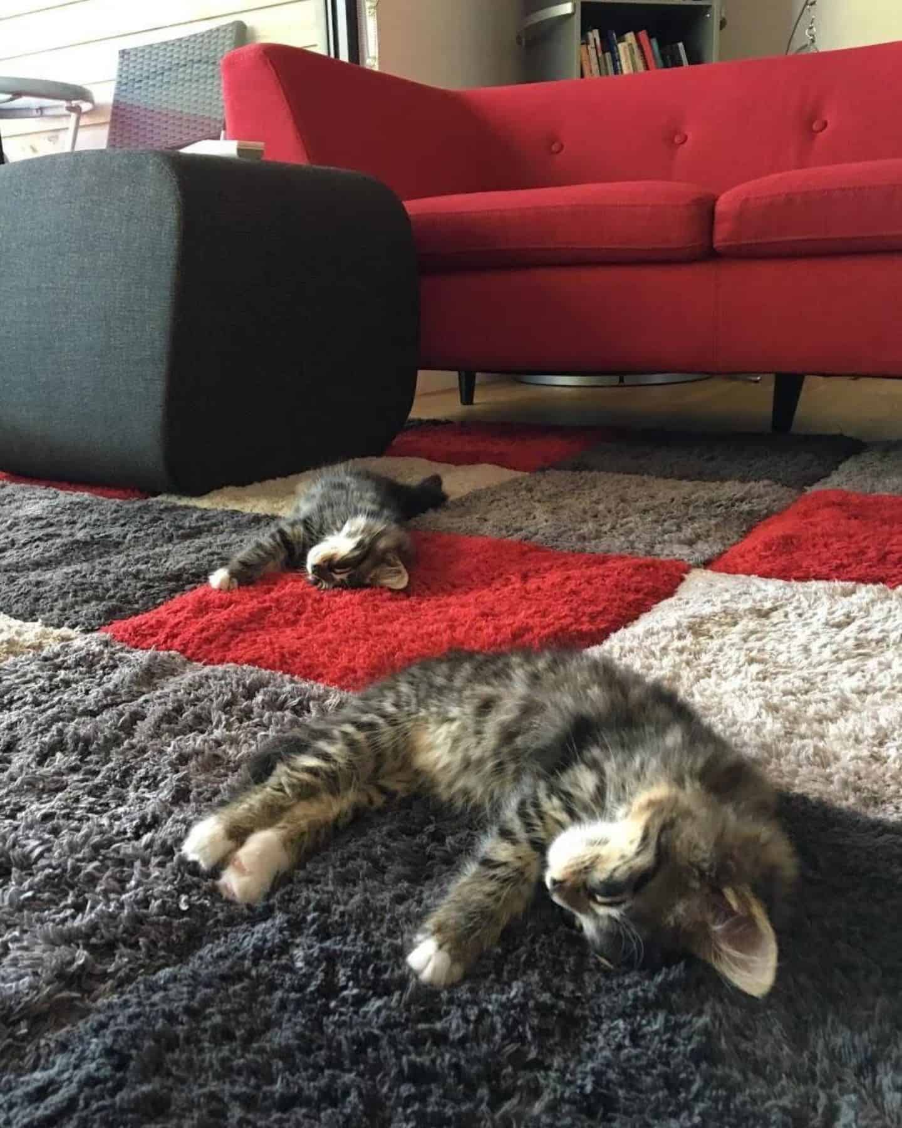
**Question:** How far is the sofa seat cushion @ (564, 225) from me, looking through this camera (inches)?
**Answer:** 125 in, roughly.

